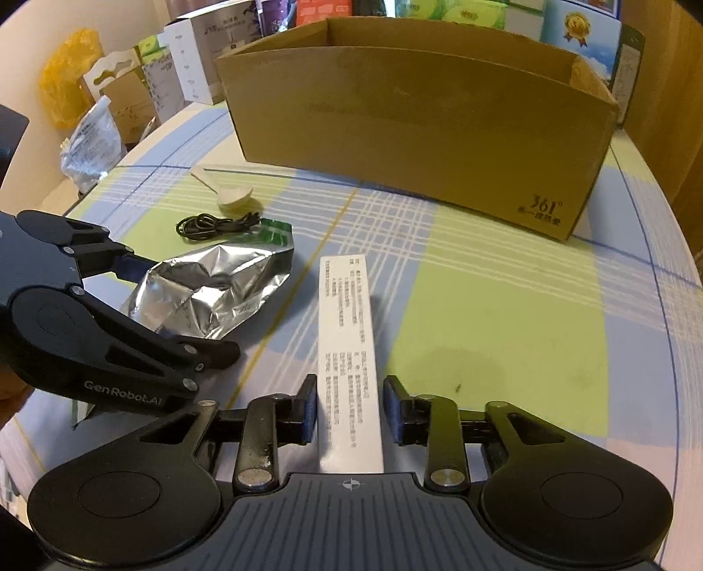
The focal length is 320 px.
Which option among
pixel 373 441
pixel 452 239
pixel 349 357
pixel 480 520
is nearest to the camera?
pixel 480 520

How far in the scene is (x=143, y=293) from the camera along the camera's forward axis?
0.161 meters

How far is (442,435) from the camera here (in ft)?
0.238

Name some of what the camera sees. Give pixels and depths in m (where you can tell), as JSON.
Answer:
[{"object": "long white carton", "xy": [347, 334], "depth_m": 0.138}, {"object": "large open cardboard box", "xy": [418, 145], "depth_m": 0.227}, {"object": "plastic bag", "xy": [92, 141], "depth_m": 0.756}, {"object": "yellow bag", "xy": [62, 75]}]

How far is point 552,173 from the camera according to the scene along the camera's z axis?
0.618ft

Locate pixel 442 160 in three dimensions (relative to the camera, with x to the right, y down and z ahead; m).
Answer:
(0.070, -0.104, 0.228)

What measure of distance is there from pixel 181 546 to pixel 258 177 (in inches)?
12.80

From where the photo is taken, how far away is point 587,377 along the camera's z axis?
16.4 cm

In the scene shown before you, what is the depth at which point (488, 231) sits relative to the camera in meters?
0.241

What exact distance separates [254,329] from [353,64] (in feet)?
0.649

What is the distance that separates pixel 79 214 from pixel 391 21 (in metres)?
0.480

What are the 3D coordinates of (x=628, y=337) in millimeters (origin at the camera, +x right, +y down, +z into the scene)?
(203, 29, 174)

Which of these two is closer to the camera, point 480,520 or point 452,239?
point 480,520

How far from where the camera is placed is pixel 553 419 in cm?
15.2

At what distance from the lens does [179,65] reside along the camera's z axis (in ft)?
1.417

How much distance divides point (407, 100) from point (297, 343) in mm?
182

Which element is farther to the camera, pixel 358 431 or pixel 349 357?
pixel 349 357

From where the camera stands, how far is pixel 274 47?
10.96 inches
